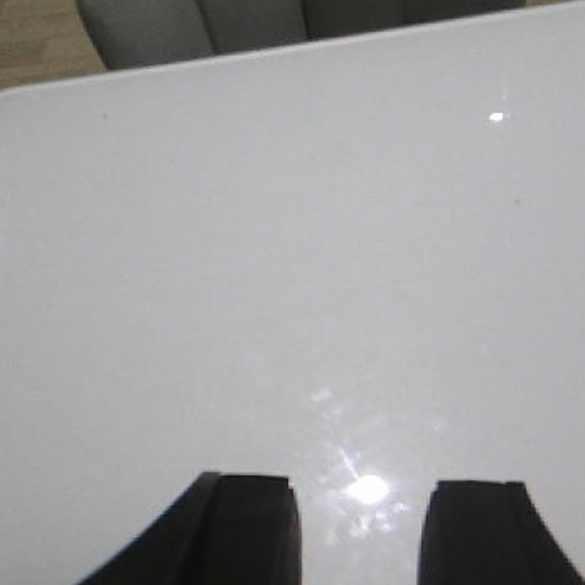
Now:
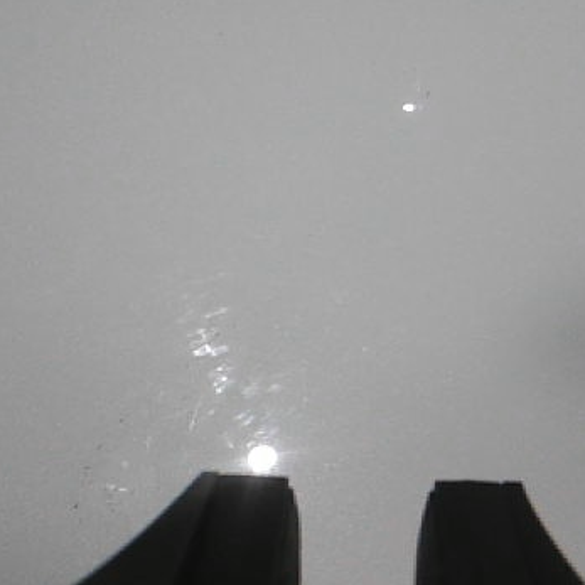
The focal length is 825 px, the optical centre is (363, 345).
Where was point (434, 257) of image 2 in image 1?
[532, 380]
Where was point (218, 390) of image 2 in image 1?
[332, 538]
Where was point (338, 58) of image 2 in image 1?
[422, 170]
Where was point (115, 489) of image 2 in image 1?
out of view
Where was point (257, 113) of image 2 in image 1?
[348, 238]
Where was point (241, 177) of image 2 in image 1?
[339, 308]
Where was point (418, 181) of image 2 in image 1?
[511, 297]
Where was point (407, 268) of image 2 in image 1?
[506, 395]
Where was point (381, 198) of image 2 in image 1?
[475, 319]
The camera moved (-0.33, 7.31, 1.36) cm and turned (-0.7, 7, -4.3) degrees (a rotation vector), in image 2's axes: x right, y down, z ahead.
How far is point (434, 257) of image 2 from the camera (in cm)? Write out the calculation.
Match in image 1: (532, 380)
Lens distortion: small
Corrected for the turn = (532, 380) rotated by (0.7, -7, 4.3) degrees = (426, 378)
Parallax in y = 378 - 257 = 121 px
Pixels from centre = 378 - 345 = 33 px
Depth = (focal length × move down - pixels from centre × move ahead) / parallax = (825 × 7.31 - 33 × 1.36) / 121 = (6030.75 - 44.88) / 121 = 5985.87 / 121 = 49.5 cm
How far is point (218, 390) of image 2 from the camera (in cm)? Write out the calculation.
Match in image 1: (332, 538)
Lens distortion: small
Corrected for the turn = (332, 538) rotated by (0.7, -7, 4.3) degrees = (216, 523)
Parallax in y = 523 - 390 = 133 px
Pixels from centre = 523 - 345 = 178 px
Depth = (focal length × move down - pixels from centre × move ahead) / parallax = (825 × 7.31 - 178 × 1.36) / 133 = (6030.75 - 242.08) / 133 = 5788.67 / 133 = 43.5 cm
